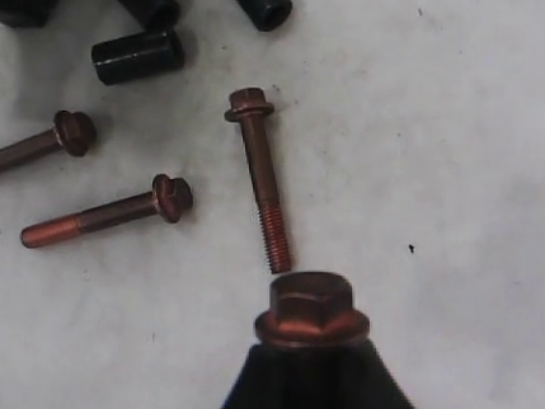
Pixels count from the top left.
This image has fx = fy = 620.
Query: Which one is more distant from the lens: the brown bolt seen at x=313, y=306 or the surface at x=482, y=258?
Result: Farther: the surface at x=482, y=258
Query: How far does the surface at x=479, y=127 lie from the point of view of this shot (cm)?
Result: About 23.6cm from the camera.
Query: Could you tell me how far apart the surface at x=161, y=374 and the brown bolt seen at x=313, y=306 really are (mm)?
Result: Straight line: 167mm.
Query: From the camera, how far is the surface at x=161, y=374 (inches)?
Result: Close to 9.8in.
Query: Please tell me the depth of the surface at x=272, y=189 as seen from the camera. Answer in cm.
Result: Approximately 24.4cm.
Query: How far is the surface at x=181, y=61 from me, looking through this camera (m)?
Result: It's roughly 0.258m from the lens.
